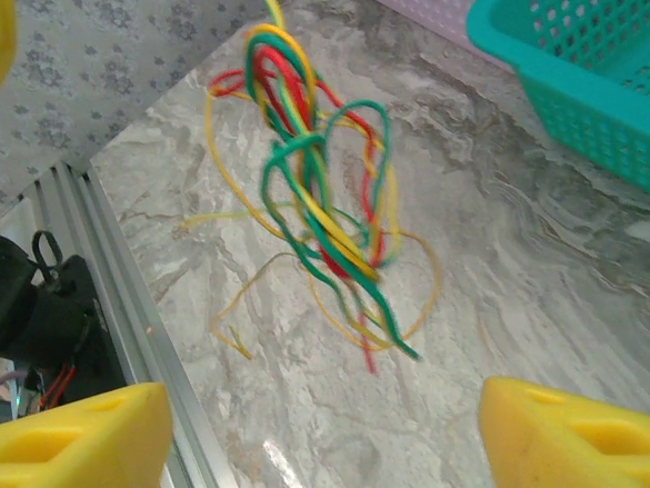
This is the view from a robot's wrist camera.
If I'm looking through this camera, how far away is the spot at pixel (401, 275)? Round it.
30 cm.
How far are the spot at pixel (268, 223) and the spot at pixel (513, 120) from each other? Round it.
21 cm.
What is the direct line distance between the spot at pixel (547, 368) and the spot at pixel (401, 275)? Round it.
11 cm.
What's the depth of the spot at pixel (513, 120) in this frame? Round it.
33 cm.
